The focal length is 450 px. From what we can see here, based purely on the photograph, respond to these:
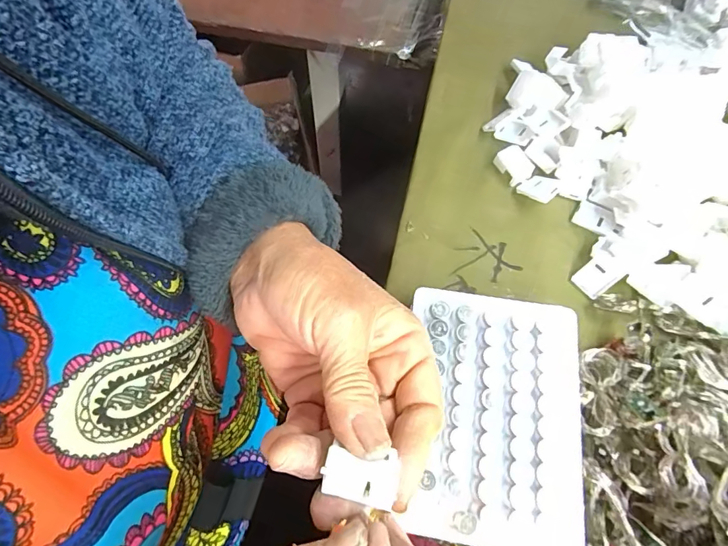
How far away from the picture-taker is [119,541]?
0.208 metres

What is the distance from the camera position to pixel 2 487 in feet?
0.517

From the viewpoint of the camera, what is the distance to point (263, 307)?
0.206m

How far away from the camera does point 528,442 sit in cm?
24.6

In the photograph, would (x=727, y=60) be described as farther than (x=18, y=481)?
Yes

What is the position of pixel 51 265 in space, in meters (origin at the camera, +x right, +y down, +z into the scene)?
(-0.139, -0.004, 0.188)

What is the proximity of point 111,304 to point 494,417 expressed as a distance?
20.7 centimetres

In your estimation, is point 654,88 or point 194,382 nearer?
point 194,382

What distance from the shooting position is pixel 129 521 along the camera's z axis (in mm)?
215

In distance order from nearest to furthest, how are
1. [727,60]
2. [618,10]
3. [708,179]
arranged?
1. [708,179]
2. [727,60]
3. [618,10]

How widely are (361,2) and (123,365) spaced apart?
0.427 m

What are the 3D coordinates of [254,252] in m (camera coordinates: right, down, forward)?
(-0.054, -0.010, 0.215)

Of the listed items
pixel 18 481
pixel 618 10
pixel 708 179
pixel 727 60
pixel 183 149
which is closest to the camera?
pixel 18 481

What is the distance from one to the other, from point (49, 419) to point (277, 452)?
110mm

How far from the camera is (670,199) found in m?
0.306

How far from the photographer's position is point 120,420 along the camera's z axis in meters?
0.219

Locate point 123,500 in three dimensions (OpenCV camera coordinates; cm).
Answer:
(-11.7, 11.0, 21.3)

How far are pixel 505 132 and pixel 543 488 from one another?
0.789 feet

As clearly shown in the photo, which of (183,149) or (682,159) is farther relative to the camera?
(682,159)

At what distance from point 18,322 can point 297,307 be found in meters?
0.114

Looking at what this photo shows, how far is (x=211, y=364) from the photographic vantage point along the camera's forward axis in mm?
295

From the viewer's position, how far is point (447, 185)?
1.090 ft

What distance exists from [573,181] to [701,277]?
0.319 ft
